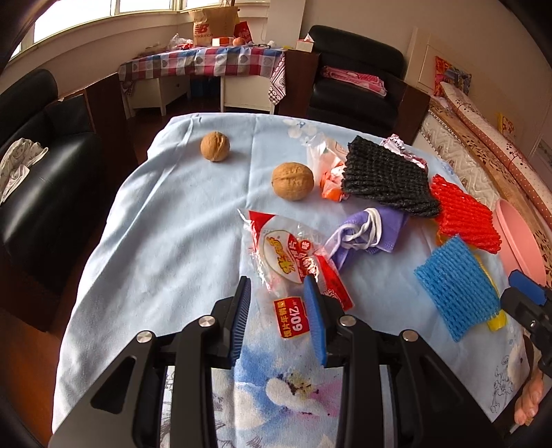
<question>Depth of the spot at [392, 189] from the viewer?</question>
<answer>around 15.5 cm</answer>
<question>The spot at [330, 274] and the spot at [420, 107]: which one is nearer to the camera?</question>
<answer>the spot at [330, 274]</answer>
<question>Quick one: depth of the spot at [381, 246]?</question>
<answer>around 15.8 cm</answer>
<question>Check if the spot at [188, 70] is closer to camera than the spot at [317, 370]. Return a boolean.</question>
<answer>false</answer>
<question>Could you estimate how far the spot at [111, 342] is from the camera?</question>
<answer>around 9.8 cm</answer>
